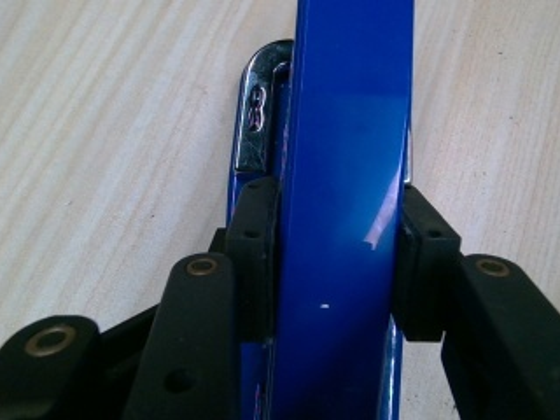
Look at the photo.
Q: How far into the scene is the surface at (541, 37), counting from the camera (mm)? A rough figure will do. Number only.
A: 144
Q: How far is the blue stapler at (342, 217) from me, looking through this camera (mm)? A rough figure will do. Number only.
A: 74
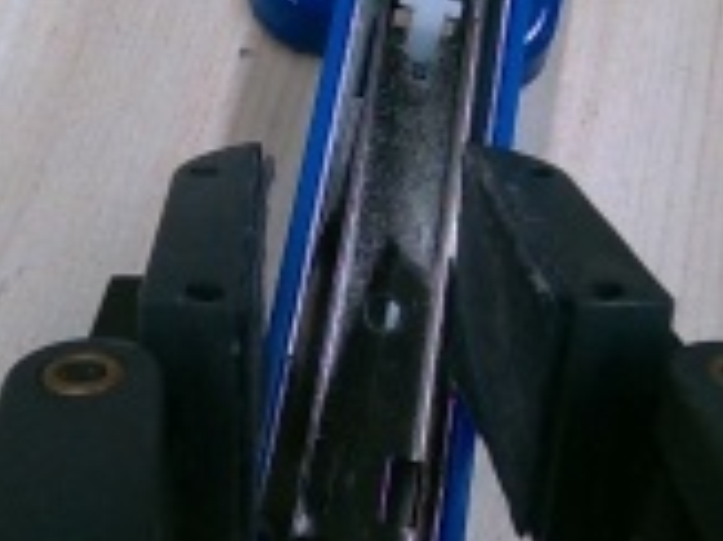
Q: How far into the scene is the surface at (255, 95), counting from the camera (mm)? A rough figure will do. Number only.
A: 152
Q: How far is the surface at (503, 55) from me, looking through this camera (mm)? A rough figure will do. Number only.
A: 115
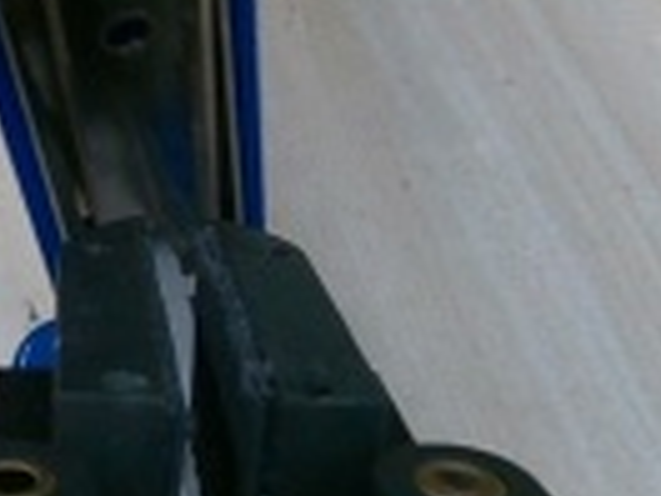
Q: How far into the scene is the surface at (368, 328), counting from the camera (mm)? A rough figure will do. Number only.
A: 192
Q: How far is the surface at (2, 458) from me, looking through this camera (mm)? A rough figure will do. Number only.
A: 68
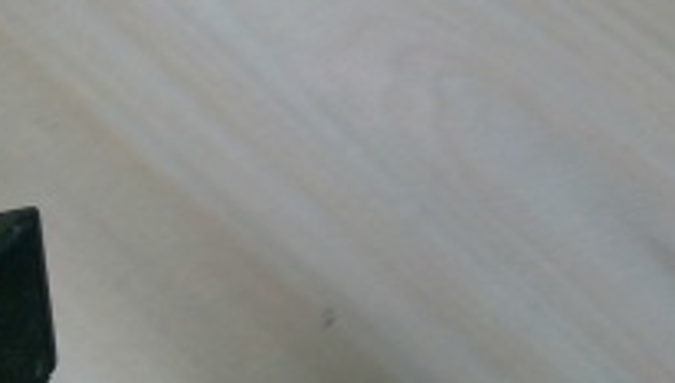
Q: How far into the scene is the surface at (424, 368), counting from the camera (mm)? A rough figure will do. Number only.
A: 171
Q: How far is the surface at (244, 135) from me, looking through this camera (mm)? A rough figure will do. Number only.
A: 187
